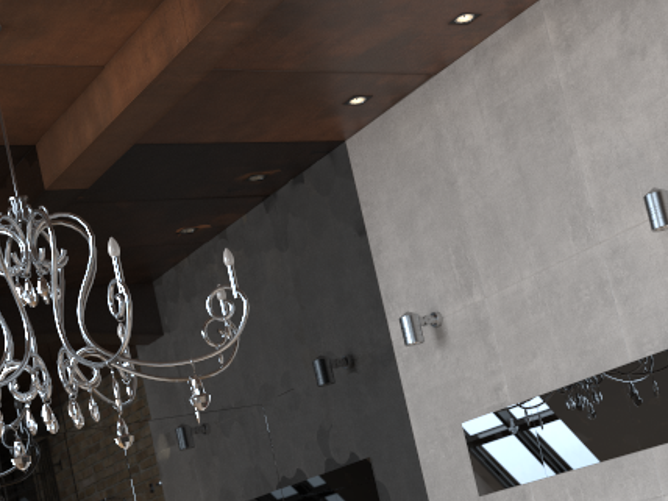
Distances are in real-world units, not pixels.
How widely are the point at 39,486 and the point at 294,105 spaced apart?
2.18 m

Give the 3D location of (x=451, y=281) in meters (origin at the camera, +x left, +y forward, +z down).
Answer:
(-0.59, 6.90, 0.15)

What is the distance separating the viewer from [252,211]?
284 inches

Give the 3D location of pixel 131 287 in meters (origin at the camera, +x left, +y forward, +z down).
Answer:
(0.95, 6.75, 0.18)

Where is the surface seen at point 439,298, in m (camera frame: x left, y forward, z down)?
(-0.53, 7.00, 0.24)

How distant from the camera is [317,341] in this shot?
23.5ft

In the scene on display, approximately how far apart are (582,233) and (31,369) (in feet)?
7.95

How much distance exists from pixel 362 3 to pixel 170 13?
861mm

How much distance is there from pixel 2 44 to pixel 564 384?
275 cm

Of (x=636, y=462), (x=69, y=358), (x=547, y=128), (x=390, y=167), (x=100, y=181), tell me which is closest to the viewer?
(x=69, y=358)

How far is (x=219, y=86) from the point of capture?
648 centimetres

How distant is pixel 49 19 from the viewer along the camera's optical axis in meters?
5.47

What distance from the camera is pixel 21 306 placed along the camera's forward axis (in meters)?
5.04

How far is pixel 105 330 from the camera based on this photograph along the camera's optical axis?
260 inches

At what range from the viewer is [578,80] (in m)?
6.03

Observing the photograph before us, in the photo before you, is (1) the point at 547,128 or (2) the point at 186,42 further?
(1) the point at 547,128

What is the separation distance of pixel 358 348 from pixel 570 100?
190 centimetres

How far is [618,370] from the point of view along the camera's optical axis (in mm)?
5894

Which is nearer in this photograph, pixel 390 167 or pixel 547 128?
pixel 547 128

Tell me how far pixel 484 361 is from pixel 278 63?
1711 mm

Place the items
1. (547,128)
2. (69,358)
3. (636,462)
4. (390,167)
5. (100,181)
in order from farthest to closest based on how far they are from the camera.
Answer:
1. (390,167)
2. (100,181)
3. (547,128)
4. (636,462)
5. (69,358)

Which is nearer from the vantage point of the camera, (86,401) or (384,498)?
(86,401)

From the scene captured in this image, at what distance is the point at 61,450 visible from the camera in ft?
20.8
